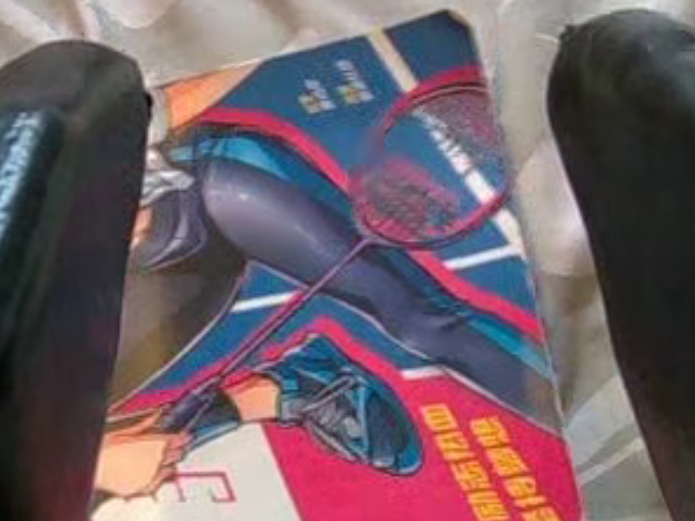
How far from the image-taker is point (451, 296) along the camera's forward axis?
0.714 feet

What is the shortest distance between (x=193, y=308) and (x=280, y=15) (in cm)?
11.4

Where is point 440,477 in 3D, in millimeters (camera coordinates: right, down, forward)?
(18, 44, 196)

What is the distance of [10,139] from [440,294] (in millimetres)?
159

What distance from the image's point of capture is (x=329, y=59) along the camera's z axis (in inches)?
10.29

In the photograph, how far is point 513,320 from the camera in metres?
0.21

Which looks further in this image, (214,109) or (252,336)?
(214,109)

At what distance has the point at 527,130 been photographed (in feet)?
0.83

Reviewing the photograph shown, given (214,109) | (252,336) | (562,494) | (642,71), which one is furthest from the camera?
(214,109)

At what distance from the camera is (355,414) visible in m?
0.21

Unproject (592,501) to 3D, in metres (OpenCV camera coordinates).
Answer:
(0.051, 0.050, 0.201)

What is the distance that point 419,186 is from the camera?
23.6cm

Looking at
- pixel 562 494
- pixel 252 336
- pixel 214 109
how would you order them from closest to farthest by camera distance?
pixel 562 494
pixel 252 336
pixel 214 109

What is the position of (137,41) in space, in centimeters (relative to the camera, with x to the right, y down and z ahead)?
(-7.0, -7.2, 30.4)

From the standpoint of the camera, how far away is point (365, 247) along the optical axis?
0.752 ft

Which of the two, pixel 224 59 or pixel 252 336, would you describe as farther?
pixel 224 59

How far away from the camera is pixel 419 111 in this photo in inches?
9.71

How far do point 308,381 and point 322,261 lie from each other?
0.03 meters

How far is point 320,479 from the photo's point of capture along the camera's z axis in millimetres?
200

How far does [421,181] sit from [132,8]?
137 mm

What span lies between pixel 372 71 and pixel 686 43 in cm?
18.1

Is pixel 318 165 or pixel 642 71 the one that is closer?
pixel 642 71

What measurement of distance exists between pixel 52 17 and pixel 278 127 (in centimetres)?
11.4
